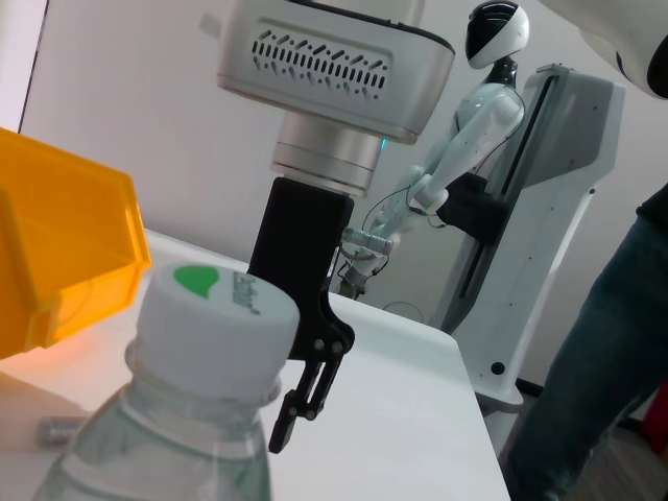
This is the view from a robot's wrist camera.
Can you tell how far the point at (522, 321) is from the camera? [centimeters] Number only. 205.2
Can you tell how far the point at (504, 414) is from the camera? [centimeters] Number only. 211.8
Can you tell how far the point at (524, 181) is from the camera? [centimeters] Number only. 197.9
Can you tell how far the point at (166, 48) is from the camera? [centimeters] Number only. 80.0
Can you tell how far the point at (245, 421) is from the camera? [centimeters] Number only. 13.5
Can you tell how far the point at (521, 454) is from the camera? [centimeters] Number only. 141.0
